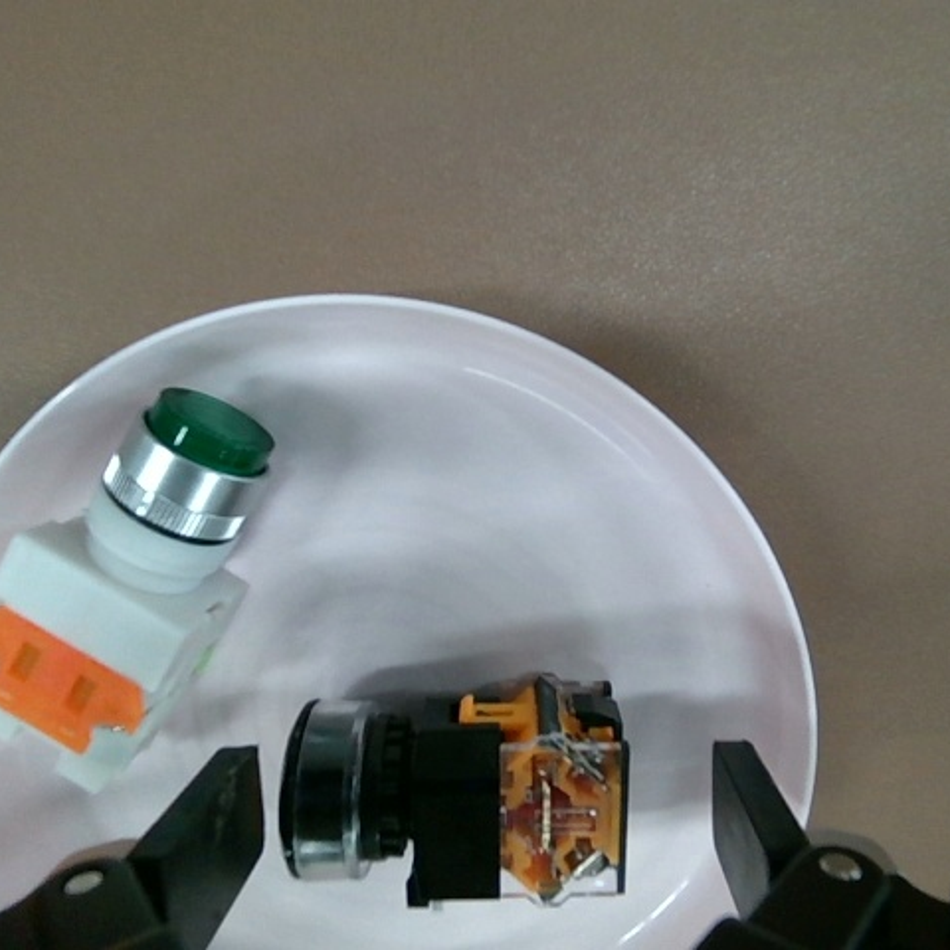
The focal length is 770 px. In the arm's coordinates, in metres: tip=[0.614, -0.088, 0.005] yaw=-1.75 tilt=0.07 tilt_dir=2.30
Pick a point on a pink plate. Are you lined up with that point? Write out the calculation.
Pink plate: at (691, 475)
Spot straight below the gripper: (486, 756)
Offset right in the image ~ 0.042 m
Offset up in the image ~ 0.060 m
Image right, in the arm's axes = (cos(yaw), sin(yaw)) = (cos(-1.75), sin(-1.75)) = (-0.178, -0.984)
Image up, in the arm's axes = (-sin(yaw), cos(yaw)) = (0.984, -0.178)
Move = offset right * image right + offset up * image up = 0.042 * (-0.178, -0.984) + 0.060 * (0.984, -0.178) = (0.052, -0.052) m
Target = tip + move = (0.614, -0.088) + (0.052, -0.052) = (0.666, -0.140) m
Distance to move = sqrt(0.052**2 + (-0.052)**2) = 0.074 m
Lined up (within 0.02 m)? 0.074 >= 0.02, so no
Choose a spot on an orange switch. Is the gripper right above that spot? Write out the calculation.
Orange switch: at (454, 790)
Spot straight below the gripper: (486, 756)
Offset right in the image ~ -0.005 m
Offset up in the image ~ 0.001 m
Image right, in the arm's axes = (cos(yaw), sin(yaw)) = (cos(-1.75), sin(-1.75)) = (-0.178, -0.984)
Image up, in the arm's axes = (-sin(yaw), cos(yaw)) = (0.984, -0.178)
Move = offset right * image right + offset up * image up = -0.005 * (-0.178, -0.984) + 0.001 * (0.984, -0.178) = (0.002, 0.005) m
Target = tip + move = (0.614, -0.088) + (0.002, 0.005) = (0.616, -0.083) m
Distance to move = sqrt(0.002**2 + 0.005**2) = 0.005 m
Lined up (within 0.02 m)? 0.005 < 0.02, so yes
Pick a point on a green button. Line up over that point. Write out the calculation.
Green button: at (137, 576)
Spot straight below the gripper: (486, 756)
Offset right in the image ~ -0.064 m
Offset up in the image ~ 0.044 m
Image right, in the arm's axes = (cos(yaw), sin(yaw)) = (cos(-1.75), sin(-1.75)) = (-0.178, -0.984)
Image up, in the arm's axes = (-sin(yaw), cos(yaw)) = (0.984, -0.178)
Move = offset right * image right + offset up * image up = -0.064 * (-0.178, -0.984) + 0.044 * (0.984, -0.178) = (0.055, 0.055) m
Target = tip + move = (0.614, -0.088) + (0.055, 0.055) = (0.669, -0.033) m
Distance to move = sqrt(0.055**2 + 0.055**2) = 0.078 m
Already lined up (within 0.02 m)? 0.078 >= 0.02, so no
